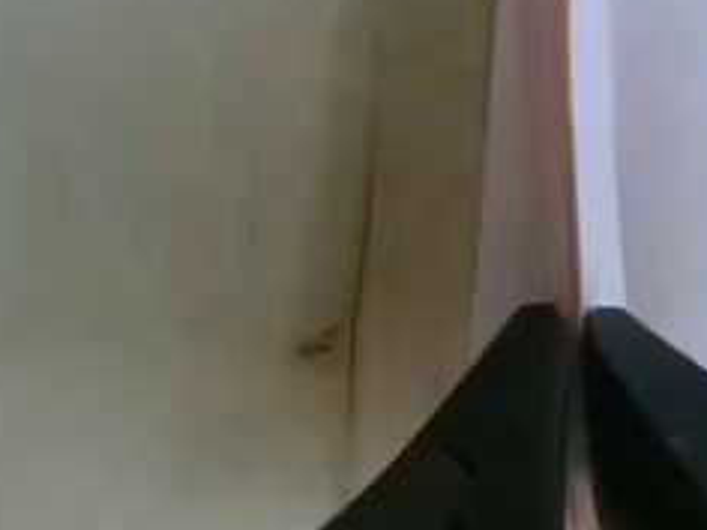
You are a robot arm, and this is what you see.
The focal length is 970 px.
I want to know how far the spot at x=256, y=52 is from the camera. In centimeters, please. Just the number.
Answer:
10.9
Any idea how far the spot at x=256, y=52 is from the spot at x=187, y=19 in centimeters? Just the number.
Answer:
0.8
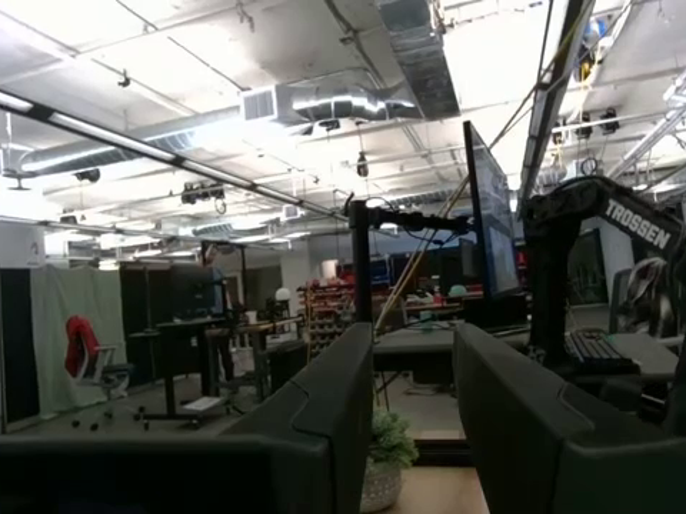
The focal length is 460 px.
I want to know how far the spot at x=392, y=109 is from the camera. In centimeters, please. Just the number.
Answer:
372.2
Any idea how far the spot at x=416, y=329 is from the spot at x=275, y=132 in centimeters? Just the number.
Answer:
277.8
